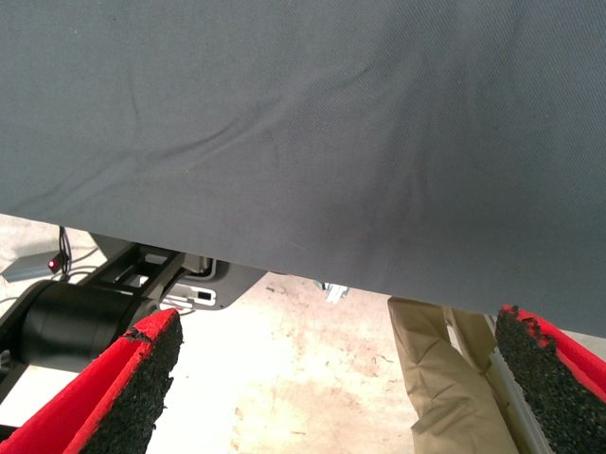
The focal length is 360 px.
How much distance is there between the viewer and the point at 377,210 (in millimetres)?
225

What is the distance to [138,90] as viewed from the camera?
195mm

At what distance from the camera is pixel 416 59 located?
0.180 m

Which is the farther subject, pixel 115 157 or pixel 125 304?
pixel 125 304

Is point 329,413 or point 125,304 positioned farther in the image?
point 329,413

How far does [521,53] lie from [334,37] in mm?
91

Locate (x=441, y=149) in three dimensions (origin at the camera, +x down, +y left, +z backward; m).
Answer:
(-0.040, -0.075, -0.203)

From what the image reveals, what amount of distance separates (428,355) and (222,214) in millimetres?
875

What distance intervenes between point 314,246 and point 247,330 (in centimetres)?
154.0

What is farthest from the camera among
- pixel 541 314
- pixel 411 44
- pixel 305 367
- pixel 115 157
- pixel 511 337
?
pixel 305 367

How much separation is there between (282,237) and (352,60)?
11.6cm

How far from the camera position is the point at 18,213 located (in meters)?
0.241

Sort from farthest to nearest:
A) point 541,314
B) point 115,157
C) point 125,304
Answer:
point 125,304 > point 541,314 > point 115,157

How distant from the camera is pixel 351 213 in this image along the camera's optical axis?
0.228m

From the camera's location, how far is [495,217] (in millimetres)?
223

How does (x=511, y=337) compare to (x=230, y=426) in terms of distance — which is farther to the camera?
(x=230, y=426)

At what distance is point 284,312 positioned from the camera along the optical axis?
1611 mm

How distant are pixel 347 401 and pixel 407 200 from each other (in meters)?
1.947

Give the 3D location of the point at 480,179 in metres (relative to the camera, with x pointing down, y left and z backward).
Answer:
(-0.025, -0.100, -0.211)

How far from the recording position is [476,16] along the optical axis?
0.554 ft

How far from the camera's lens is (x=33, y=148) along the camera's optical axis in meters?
0.215

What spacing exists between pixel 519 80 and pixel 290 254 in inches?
6.51

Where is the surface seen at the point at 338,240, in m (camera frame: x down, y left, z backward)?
(0.012, -0.019, -0.239)
